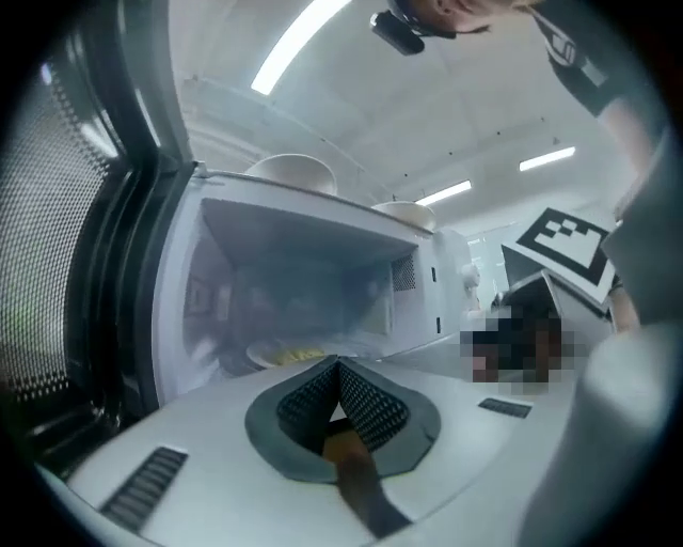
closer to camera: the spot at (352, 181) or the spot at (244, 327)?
spot at (244, 327)
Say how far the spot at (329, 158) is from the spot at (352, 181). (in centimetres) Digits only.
65
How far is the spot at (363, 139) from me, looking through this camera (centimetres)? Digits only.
233
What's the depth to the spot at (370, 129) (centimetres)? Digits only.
214
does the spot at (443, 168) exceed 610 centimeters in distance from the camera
nope
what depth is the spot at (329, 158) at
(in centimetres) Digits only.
244
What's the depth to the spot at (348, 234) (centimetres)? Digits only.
19
